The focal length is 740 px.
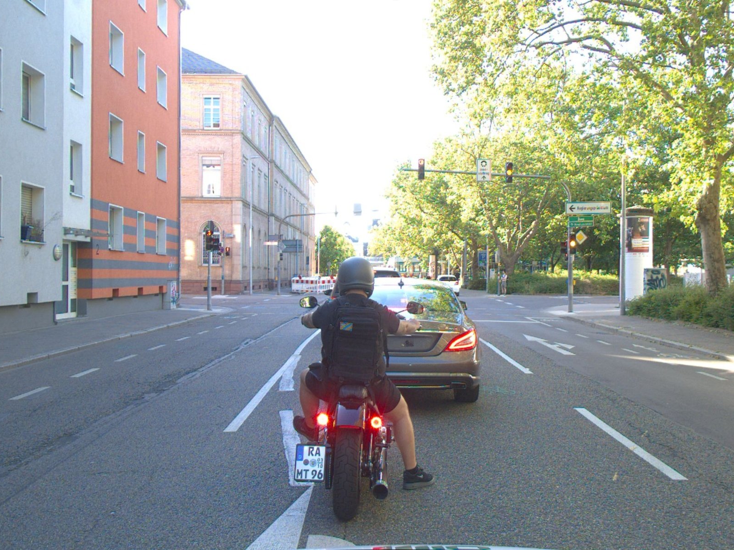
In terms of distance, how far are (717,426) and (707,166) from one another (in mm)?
15201

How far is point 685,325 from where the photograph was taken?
20.8 m

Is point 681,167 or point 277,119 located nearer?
point 681,167

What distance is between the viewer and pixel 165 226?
2977 cm

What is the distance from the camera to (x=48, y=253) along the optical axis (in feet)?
62.8

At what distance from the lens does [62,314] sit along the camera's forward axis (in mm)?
21034

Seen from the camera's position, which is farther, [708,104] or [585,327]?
[585,327]

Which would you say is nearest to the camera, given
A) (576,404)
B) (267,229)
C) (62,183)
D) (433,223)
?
(576,404)

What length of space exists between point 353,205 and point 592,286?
17.6 meters

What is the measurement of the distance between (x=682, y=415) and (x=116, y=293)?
20.0 m

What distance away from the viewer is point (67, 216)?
2045 cm

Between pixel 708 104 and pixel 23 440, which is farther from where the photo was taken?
pixel 708 104

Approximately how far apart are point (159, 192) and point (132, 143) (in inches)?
135

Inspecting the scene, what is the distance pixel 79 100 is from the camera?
21.2 metres

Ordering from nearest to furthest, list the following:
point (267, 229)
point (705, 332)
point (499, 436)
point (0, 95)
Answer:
1. point (499, 436)
2. point (0, 95)
3. point (705, 332)
4. point (267, 229)

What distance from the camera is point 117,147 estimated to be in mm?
24691

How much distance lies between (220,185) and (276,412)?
138 feet

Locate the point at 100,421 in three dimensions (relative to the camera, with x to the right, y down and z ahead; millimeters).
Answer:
(-2861, 1507, 8075)

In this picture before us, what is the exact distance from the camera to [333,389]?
497 cm

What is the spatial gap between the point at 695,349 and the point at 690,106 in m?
6.02

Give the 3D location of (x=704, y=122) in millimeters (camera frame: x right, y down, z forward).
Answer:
(8870, -3812, 19135)

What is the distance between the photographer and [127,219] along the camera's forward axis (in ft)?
82.2

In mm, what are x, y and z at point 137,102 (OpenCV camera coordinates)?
(-7981, -5739, 26080)
